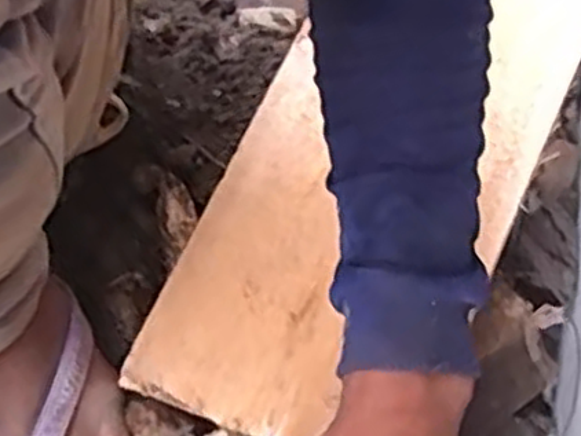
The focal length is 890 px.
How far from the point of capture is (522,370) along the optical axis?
60.8 cm

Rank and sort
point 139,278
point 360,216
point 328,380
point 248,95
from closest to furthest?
point 360,216
point 328,380
point 139,278
point 248,95

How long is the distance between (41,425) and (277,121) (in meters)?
0.233

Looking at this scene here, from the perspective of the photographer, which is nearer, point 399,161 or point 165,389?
point 399,161

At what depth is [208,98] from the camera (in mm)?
641

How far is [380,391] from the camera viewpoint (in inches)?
13.57

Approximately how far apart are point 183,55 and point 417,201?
324mm

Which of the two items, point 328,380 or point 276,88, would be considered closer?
point 328,380

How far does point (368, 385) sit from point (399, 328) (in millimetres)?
26

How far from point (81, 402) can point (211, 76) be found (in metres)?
0.247

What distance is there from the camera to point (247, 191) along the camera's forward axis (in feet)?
1.902

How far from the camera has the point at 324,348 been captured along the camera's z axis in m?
0.533

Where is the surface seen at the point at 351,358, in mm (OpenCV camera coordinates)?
(26, 58, 367)

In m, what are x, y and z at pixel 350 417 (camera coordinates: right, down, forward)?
(0.024, 0.078, 0.346)

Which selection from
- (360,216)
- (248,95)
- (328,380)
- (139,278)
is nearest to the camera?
(360,216)

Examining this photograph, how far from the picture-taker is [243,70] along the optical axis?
0.669 m

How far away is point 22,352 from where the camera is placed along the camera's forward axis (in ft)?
1.749

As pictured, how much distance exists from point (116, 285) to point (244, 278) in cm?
8.5

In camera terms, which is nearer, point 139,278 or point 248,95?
point 139,278

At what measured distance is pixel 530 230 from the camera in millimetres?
643

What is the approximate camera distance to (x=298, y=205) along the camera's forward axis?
0.566m

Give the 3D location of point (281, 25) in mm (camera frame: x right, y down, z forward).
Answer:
(-6, -160, 744)

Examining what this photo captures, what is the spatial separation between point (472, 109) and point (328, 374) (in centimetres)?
20.4
